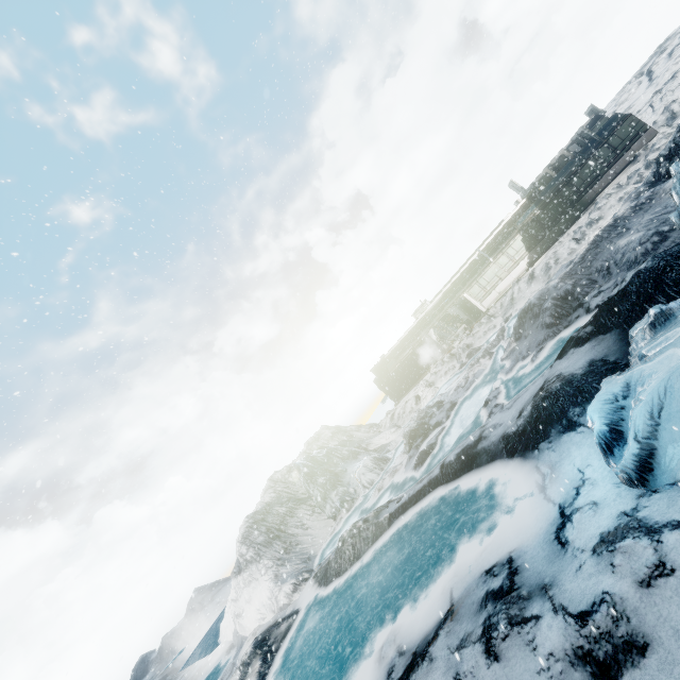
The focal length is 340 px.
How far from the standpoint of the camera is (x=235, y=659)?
1969 cm

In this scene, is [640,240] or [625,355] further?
[640,240]

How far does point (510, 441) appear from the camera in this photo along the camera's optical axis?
38.3 feet

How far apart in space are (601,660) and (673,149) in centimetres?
2381

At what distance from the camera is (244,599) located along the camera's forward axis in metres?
22.2

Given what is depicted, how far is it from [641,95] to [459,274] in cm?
2962

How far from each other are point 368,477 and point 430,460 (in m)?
7.95

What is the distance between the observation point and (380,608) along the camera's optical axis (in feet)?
38.4

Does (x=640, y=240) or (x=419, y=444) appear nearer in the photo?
(x=640, y=240)

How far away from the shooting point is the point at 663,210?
1502 centimetres

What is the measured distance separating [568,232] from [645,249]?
1827 cm

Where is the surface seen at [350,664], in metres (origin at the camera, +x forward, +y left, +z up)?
(10.68, -0.32, -10.20)

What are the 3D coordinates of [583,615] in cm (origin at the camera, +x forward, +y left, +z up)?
(521, -374, -423)

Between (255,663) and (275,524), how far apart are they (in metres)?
10.7

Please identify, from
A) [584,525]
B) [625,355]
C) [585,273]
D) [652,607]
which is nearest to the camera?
[652,607]

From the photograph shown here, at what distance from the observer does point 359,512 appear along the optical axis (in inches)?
887

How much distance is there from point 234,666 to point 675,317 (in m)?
25.8

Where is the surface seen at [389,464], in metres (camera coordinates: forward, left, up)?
(25.11, -3.65, -9.22)

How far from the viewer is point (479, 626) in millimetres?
6809

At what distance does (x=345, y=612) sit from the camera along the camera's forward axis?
536 inches

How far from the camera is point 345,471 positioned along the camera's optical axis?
28.7 m

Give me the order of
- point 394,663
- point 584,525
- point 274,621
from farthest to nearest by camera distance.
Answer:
point 274,621 > point 394,663 > point 584,525

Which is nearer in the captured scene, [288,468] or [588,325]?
[588,325]
